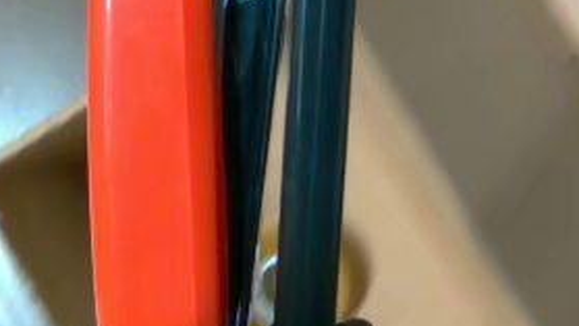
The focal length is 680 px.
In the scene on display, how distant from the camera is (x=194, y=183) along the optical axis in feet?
0.226

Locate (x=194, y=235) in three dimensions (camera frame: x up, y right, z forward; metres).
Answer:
(-0.008, -0.010, 0.070)

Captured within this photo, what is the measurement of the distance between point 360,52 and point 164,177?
16.0 centimetres

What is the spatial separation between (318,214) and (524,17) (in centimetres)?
24.7

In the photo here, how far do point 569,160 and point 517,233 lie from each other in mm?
55

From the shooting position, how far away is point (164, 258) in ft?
0.232

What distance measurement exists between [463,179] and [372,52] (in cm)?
5.1

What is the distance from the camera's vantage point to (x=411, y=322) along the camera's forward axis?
32.5 cm

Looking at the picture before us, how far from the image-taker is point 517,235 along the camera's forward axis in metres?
0.235

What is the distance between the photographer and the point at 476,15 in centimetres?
26.8

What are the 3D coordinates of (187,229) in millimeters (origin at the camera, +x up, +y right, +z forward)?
(-7, -11, 70)

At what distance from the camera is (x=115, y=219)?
0.070 m

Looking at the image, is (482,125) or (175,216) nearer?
(175,216)

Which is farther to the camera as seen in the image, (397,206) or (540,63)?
(397,206)

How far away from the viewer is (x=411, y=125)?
222 mm

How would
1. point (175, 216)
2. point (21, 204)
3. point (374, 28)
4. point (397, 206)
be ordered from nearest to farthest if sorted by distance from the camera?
point (175, 216)
point (374, 28)
point (21, 204)
point (397, 206)

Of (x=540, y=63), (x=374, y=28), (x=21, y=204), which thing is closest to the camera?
(x=374, y=28)

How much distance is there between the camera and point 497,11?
281 millimetres

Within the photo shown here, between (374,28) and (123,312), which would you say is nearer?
(123,312)

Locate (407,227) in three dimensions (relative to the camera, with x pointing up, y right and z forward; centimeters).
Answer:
(-3.0, 5.4, 32.2)

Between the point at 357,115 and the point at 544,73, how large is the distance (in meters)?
0.080

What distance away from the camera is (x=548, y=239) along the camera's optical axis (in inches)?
9.69
